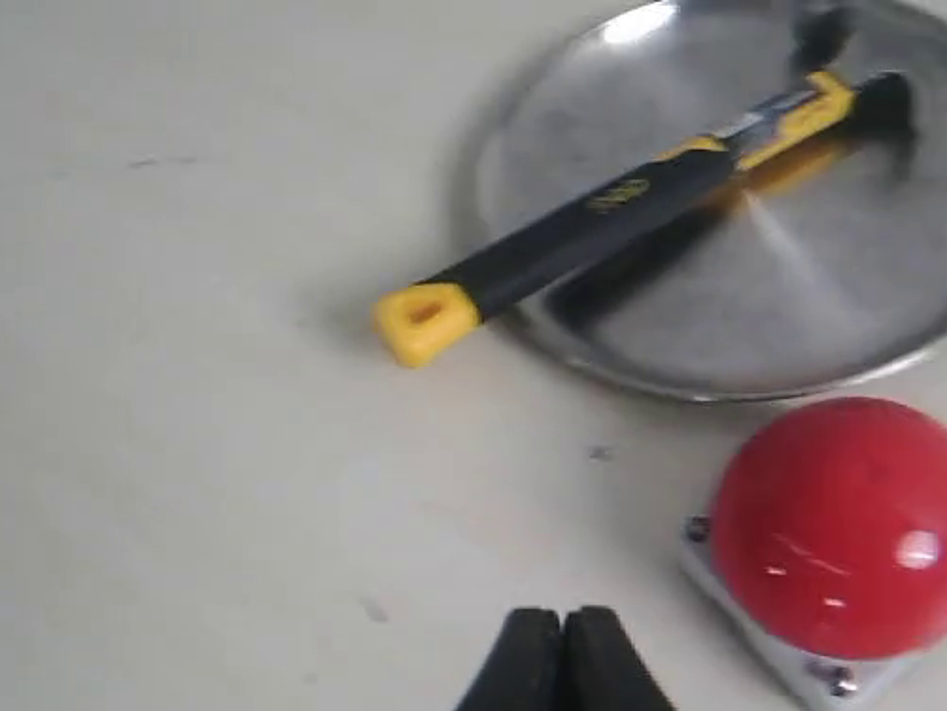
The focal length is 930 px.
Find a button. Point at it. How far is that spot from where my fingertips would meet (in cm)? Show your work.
Where the fingertips would meet: pixel (568, 680), depth: about 12.0 cm
Button: pixel (857, 520), depth: about 25.7 cm
Forward = object depth - fingertip depth = 25.7 - 12.0 = 13.7 cm
Right of the fingertips: about 8.1 cm
Down from the fingertips: about -0.6 cm
Distance = sqrt(forward^2 + right^2 + down^2) = sqrt(13.7^2 + 8.1^2 + (-0.6)^2) = 15.9 cm
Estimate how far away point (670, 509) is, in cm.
36.2
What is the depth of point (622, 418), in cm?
38.4
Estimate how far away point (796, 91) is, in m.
0.430
